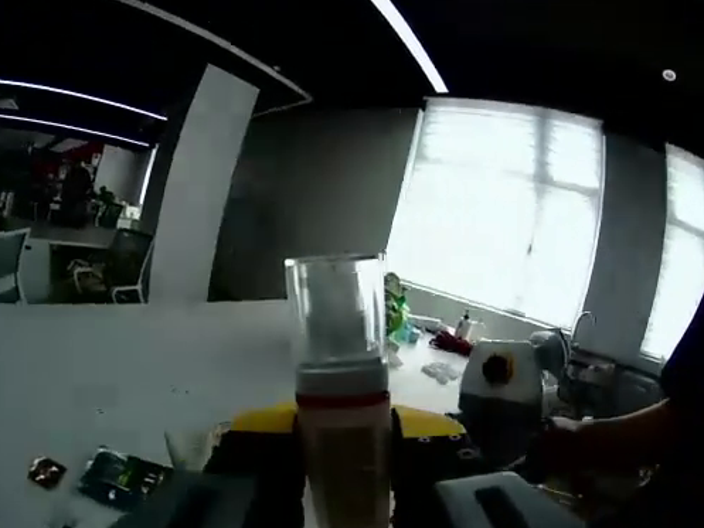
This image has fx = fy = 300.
In three-dimensional space, how far apart are the spot at pixel (343, 511) and the white table seen at (104, 371)?
Roughly 73 cm.
I'm wondering how far the spot at pixel (458, 331) is from the spot at pixel (516, 353).
Close to 140 cm.
Camera-to-white table seen at (104, 371) range?
It's 49 cm away.
How far is the spot at pixel (483, 227) away from the spot at pixel (225, 162)?
approx 255 cm
Is the spot at pixel (225, 162) at a shallower depth than the spot at pixel (458, 331)? Answer yes or no.
no
what's the real distance the spot at pixel (378, 196) to the spot at pixel (435, 288)
It comes to 99 cm.
Between the spot at pixel (483, 227) and the spot at pixel (378, 196), which is further from where the shot was taken?
It's the spot at pixel (378, 196).
